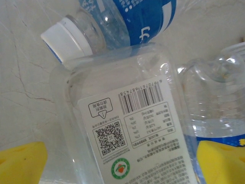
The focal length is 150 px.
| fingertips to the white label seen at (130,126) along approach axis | 7 mm |
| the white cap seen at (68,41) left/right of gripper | left |
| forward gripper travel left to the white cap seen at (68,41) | 27 mm |
